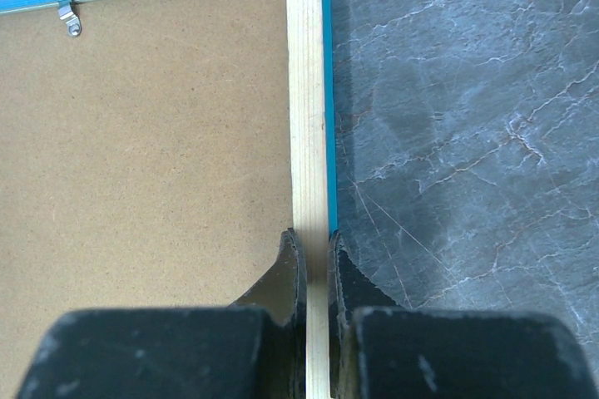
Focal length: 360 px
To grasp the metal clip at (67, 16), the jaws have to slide left.
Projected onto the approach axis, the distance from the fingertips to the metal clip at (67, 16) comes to 11 cm.
